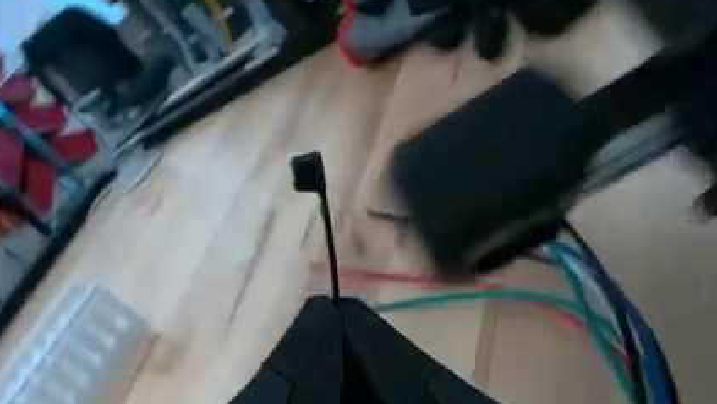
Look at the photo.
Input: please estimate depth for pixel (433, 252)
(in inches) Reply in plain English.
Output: The estimated depth of pixel (433, 252) from the camera is 4.2 in.
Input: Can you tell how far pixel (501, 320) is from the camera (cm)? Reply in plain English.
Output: Seen from the camera, pixel (501, 320) lies at a depth of 19.8 cm.
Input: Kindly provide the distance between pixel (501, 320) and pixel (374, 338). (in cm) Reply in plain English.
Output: A straight line from pixel (501, 320) to pixel (374, 338) would be 12.4 cm long.
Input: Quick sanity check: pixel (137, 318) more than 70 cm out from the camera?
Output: no
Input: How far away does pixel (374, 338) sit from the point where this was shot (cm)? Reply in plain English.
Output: Relative to the camera, pixel (374, 338) sits at a depth of 8.5 cm.
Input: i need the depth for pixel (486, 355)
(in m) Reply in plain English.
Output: From where the picture was taken, pixel (486, 355) is about 0.191 m away.
